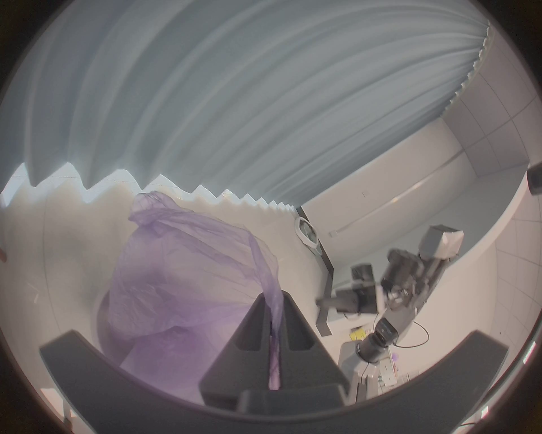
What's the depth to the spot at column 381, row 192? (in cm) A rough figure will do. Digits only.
152

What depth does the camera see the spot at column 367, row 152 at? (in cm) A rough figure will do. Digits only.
115

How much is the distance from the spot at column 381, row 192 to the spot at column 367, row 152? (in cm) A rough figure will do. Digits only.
66

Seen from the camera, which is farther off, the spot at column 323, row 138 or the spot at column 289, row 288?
spot at column 289, row 288

